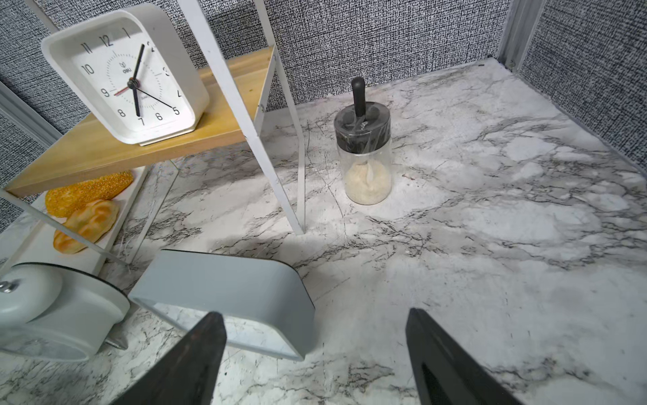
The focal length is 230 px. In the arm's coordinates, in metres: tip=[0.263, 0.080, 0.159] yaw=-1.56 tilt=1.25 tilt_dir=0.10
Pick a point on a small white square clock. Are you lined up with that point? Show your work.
Small white square clock: at (120, 58)
Where the gripper would land if it went straight down: (359, 382)
Offset right in the picture: about -0.145 m
Offset up in the picture: about 0.172 m
Picture right, in the arm's axes = (cos(yaw), sin(yaw)) = (cos(-1.56), sin(-1.56)) = (0.011, -1.000)
Picture up, in the arm's axes = (-sin(yaw), cos(yaw)) = (1.000, 0.011)
Move = offset right * picture right + offset up * picture up = -0.145 * (0.011, -1.000) + 0.172 * (1.000, 0.011) = (0.170, 0.147) m
Goal = tip + move = (0.263, 0.080) + (0.170, 0.147) = (0.433, 0.227) m
Distance to move = sqrt(0.170^2 + 0.147^2) = 0.225 m
Lined up (within 0.02 m)? 0.225 >= 0.02, so no
